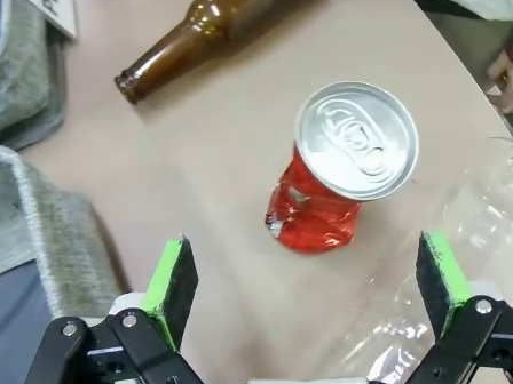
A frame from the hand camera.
Grasp planning: width of the silver can? Use centimetres. A rough figure will do. Spell it out.
Answer:
five centimetres
Say which is nearer to the lens: the brown bottle at (228, 15) or the silver can.
Answer:
the silver can
